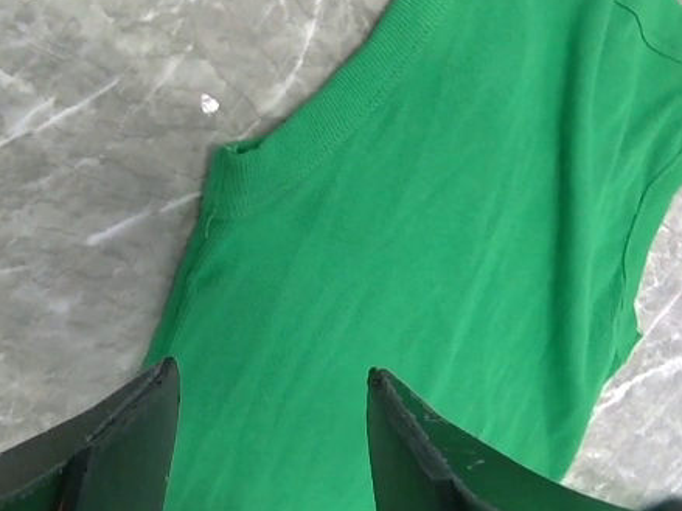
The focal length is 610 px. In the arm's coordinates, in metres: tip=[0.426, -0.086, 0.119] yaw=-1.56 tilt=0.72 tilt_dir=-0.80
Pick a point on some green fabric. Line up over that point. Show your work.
Green fabric: pixel (445, 224)
Spot straight below the gripper: (134, 259)
Gap right in the picture ≈ 0.152 m
Gap up in the picture ≈ -0.006 m, ignoring height (the point only appears above the landing spot because of the viewpoint)
Picture right, in the arm's axes = (cos(yaw), sin(yaw)) = (cos(-1.56), sin(-1.56)) = (0.011, -1.000)
Picture up, in the arm's axes = (-sin(yaw), cos(yaw)) = (1.000, 0.011)
Move = gap right · picture right + gap up · picture up = 0.152 · (0.011, -1.000) + (-0.006) · (1.000, 0.011) = (-0.004, -0.152) m
New position = tip + move = (0.426, -0.086) + (-0.004, -0.152) = (0.422, -0.238) m
Length of the move = √((-0.004)² + (-0.152)²) = 0.152 m
Already lined up (within 0.02 m)? 0.152 ≥ 0.02, so no
